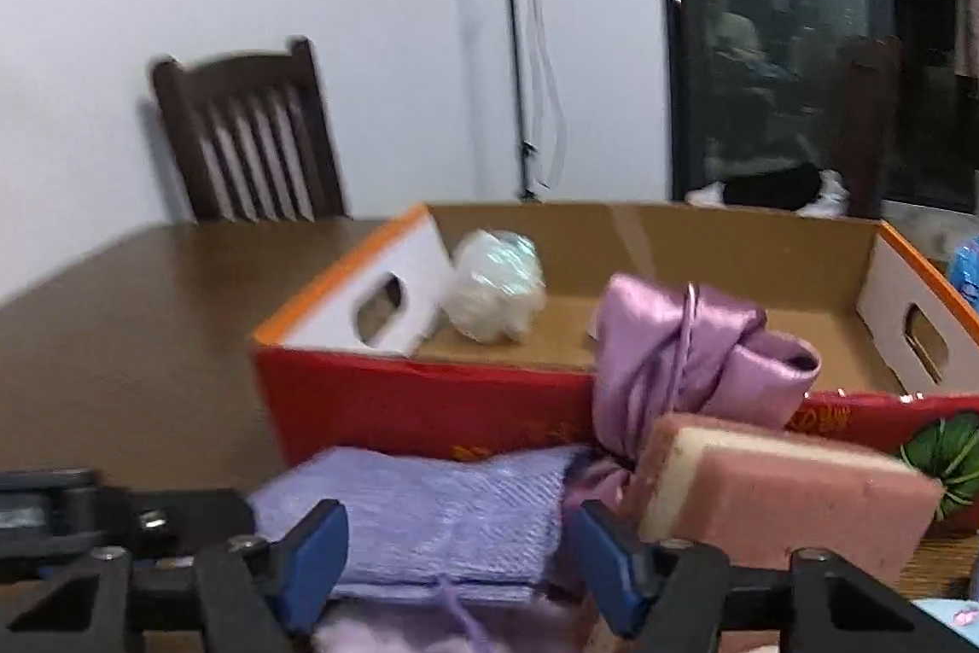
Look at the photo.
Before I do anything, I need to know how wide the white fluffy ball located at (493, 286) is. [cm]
5.7 cm.
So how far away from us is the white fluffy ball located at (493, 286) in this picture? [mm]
362 mm.
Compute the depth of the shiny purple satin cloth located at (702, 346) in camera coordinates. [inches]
6.3 in.
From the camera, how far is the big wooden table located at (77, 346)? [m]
0.467 m.
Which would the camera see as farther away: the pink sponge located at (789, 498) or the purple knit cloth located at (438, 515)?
The purple knit cloth.
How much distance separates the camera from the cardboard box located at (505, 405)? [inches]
9.1 in.
